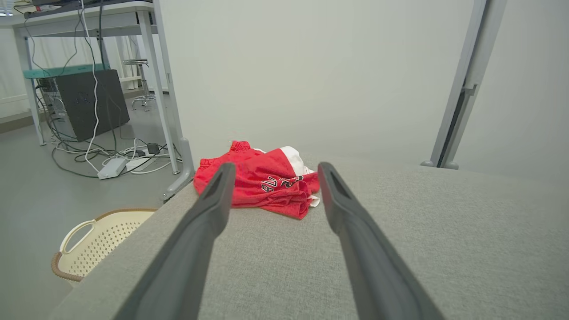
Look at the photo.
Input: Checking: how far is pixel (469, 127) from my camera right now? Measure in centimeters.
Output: ~68.7 cm
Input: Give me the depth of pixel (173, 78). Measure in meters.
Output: ~0.903 m
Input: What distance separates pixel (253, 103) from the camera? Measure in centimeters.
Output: ~85.4 cm
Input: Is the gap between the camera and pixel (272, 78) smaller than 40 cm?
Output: No
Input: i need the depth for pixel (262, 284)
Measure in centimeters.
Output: ~21.8 cm
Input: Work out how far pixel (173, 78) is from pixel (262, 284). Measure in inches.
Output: ~38.1 in
